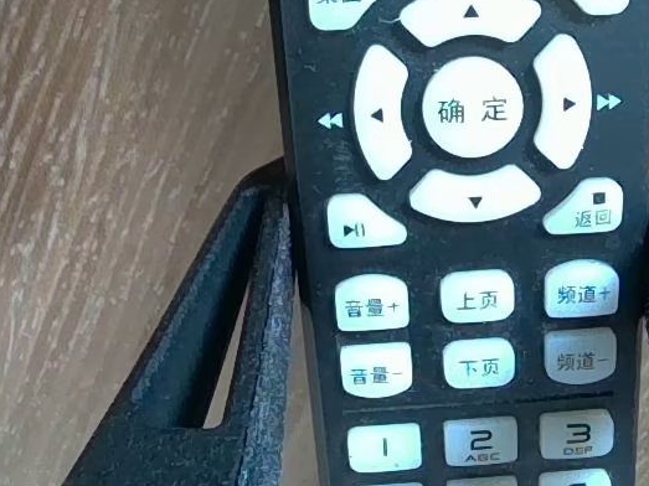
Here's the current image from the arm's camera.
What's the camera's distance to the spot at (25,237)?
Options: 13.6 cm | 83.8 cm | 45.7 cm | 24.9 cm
13.6 cm
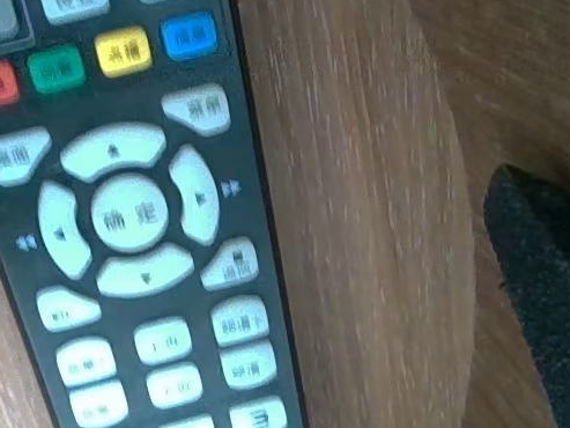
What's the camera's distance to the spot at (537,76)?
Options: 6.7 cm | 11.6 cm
11.6 cm
